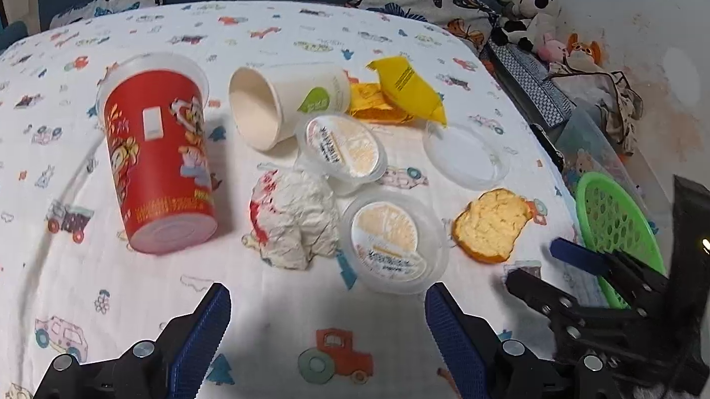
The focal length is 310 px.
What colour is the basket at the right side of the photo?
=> Bright green
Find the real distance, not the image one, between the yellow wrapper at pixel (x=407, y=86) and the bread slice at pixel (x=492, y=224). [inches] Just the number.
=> 5.3
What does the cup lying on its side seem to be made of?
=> It seems to be made of paper.
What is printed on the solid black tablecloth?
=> The cloth is white, with vehicles and trees.
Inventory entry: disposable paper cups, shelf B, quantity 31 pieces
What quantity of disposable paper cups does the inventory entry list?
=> 31 pieces
